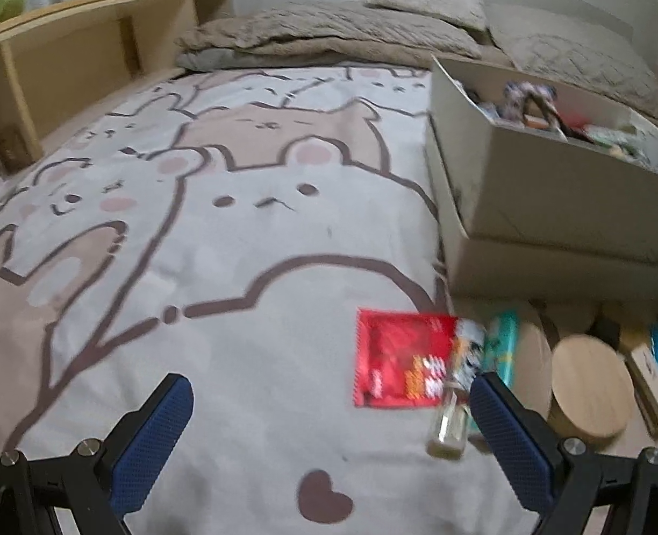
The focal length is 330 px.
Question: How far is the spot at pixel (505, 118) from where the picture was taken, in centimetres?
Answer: Estimated at 20.5 cm.

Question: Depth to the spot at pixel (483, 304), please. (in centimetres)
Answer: The depth is 20.2 cm.

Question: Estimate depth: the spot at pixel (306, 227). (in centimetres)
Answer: Somewhere near 26.4 cm.

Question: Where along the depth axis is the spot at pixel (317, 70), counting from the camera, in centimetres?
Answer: Around 67.3 cm.

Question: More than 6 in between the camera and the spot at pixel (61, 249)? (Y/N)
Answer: Y

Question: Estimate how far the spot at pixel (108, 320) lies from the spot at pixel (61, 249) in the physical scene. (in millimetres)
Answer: Roughly 131 mm.

